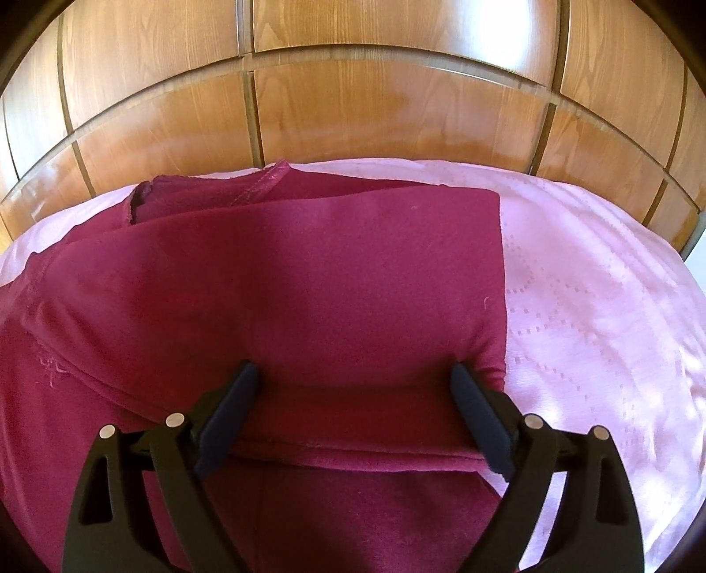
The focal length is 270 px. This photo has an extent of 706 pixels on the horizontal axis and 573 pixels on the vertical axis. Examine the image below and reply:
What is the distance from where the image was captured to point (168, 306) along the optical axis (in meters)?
0.117

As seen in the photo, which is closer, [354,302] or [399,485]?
[399,485]

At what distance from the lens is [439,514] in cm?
7.6

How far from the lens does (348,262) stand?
12.6 cm

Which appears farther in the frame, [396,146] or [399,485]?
[396,146]

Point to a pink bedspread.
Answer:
(596, 309)

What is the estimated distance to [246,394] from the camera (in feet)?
0.313

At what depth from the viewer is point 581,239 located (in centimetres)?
18.4

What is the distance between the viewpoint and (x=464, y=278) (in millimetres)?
124

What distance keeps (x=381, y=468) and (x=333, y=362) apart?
0.049 metres

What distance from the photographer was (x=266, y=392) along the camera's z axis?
4.29 inches

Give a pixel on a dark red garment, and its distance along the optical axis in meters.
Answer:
(283, 282), 0.123 meters

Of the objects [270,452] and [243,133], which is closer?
[270,452]

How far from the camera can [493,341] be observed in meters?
0.112

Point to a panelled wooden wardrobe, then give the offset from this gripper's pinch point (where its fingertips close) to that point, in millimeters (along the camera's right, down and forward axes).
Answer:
(353, 110), offset (-1, -243, 126)

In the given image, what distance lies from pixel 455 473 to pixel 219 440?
9.1 centimetres

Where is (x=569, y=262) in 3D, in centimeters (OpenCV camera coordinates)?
(17.1, -2.6, 16.3)

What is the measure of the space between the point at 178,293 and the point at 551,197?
34.3 cm

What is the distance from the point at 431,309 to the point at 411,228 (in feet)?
0.142

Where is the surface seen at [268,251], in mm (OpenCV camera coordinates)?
(-41, -21, 127)
